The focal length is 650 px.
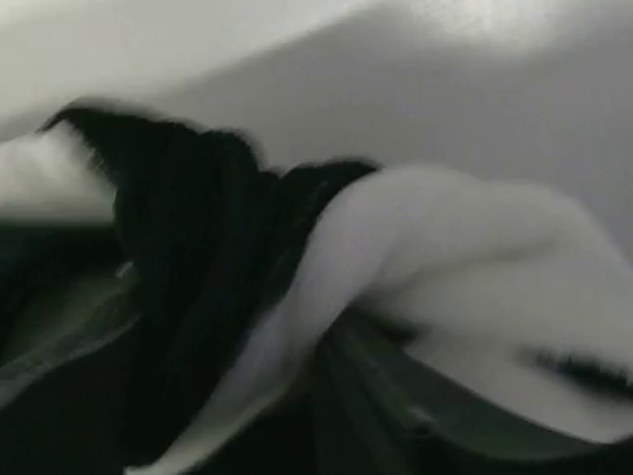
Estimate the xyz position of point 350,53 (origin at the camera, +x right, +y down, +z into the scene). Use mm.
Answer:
(14, -79, 281)

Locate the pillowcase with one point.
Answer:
(188,202)

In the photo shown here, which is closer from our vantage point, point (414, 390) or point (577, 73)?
point (414, 390)

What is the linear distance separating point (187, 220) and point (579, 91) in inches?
7.14

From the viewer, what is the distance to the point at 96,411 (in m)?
0.10

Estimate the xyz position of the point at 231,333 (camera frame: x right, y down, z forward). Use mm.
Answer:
(-17, 19, 123)

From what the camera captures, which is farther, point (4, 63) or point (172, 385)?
point (4, 63)

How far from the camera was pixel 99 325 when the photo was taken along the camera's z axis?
0.373ft

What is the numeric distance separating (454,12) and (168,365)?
0.646 ft

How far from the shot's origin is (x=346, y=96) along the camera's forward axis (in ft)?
0.94

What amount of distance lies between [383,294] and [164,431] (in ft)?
0.17

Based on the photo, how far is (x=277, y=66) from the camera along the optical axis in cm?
29.5

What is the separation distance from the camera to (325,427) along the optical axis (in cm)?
12.8

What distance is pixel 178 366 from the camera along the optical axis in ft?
0.39

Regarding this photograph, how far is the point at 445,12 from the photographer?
0.26 metres

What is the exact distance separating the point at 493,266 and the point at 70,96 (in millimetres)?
293

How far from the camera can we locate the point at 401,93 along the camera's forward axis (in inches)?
10.91

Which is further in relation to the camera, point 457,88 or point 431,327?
point 457,88
